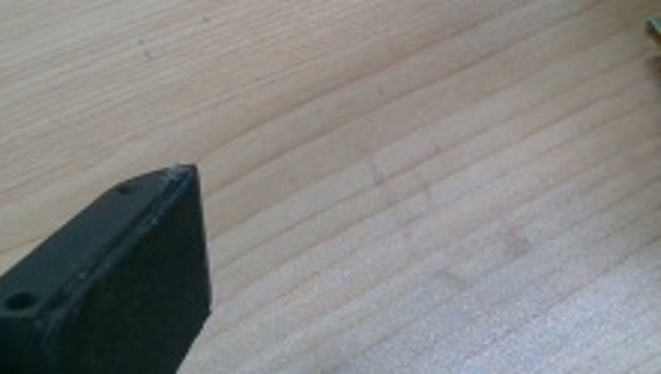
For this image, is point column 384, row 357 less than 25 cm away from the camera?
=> Yes.
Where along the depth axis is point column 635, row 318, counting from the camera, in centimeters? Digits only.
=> 13.0
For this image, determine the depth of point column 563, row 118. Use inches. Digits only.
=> 6.1
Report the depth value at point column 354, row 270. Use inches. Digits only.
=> 5.8
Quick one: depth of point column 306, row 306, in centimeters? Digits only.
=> 14.6
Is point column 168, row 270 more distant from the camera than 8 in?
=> No.
